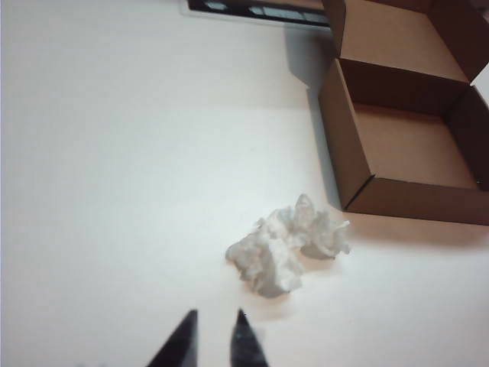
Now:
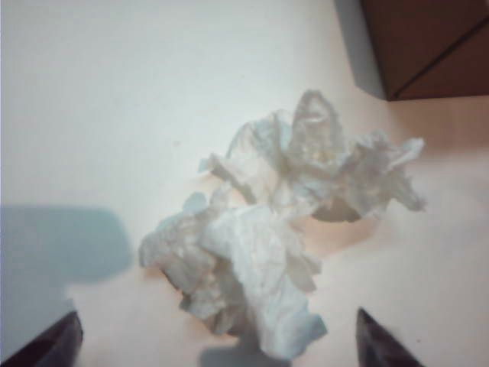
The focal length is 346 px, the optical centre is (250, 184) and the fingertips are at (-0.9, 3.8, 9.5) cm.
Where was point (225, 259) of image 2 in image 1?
[264, 249]
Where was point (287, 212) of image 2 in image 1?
[290, 245]
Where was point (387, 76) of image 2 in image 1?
[342, 199]
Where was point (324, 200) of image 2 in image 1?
[307, 241]
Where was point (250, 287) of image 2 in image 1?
[274, 259]
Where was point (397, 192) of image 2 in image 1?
[339, 244]
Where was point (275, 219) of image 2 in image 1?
[285, 245]
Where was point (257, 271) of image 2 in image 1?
[276, 256]
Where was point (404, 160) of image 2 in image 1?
[340, 227]
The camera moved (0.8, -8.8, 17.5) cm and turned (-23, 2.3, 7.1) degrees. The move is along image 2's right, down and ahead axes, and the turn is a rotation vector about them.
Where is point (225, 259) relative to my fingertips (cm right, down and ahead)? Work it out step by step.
Match in image 1: (264, 249)
Lens distortion: small
Without the rotation = (264, 249) rotated by (23, -2.3, -7.1) degrees = (249, 107)
Disparity in y = 107 − 259 = -152 px
Pixels from centre = 107 − 184 = -77 px
Depth = (focal length × move down − pixels from centre × move ahead) / disparity = (346 × (-8.8) − (-77) × 17.5) / (-152) = (-3044.8 − (-1347.5)) / (-152) = -1697.3 / (-152) = 11.2 cm
Right of the camera = (x − centre x) × depth / focal length = (225 − 250) × 11.2 / 346 = -0.8 cm
Down from the camera = (y − centre y) × depth / focal length = (259 − 184) × 11.2 / 346 = 2.4 cm
From the fingertips = (right, down, depth) − fingertips = (-0.8, 2.4, 11.2) − (-0.9, 3.8, 9.5) = (0.1, -1.4, 1.7) cm
Between the fingers? no
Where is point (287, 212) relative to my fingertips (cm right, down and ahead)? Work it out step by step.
Match in image 1: (290, 245)
Lens distortion: small
Without the rotation = (290, 245) rotated by (23, -2.3, -7.1) degrees = (275, 100)
Disparity in y = 100 − 212 = -112 px
Pixels from centre = 100 − 184 = -84 px
Depth = (focal length × move down − pixels from centre × move ahead) / disparity = (346 × (-8.8) − (-84) × 17.5) / (-112) = (-3044.8 − (-1470)) / (-112) = -1574.8 / (-112) = 14.1 cm
Right of the camera = (x − centre x) × depth / focal length = (287 − 250) × 14.1 / 346 = 1.5 cm
Down from the camera = (y − centre y) × depth / focal length = (212 − 184) × 14.1 / 346 = 1.1 cm
From the fingertips = (right, down, depth) − fingertips = (1.5, 1.1, 14.1) − (-0.9, 3.8, 9.5) = (2.4, -2.7, 4.6) cm
Between the fingers? no
